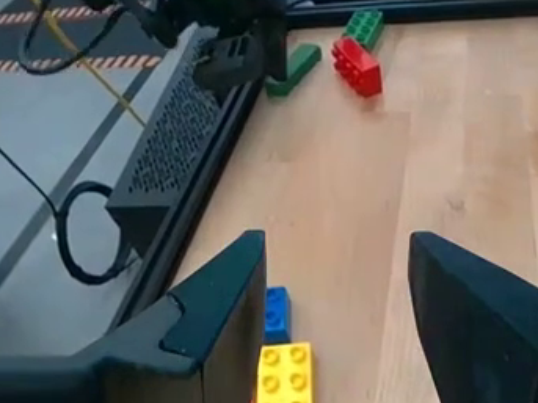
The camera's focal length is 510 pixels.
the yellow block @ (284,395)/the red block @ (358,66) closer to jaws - the yellow block
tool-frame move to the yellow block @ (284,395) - left: 0.016 m, down: 0.159 m, forward: 0.128 m
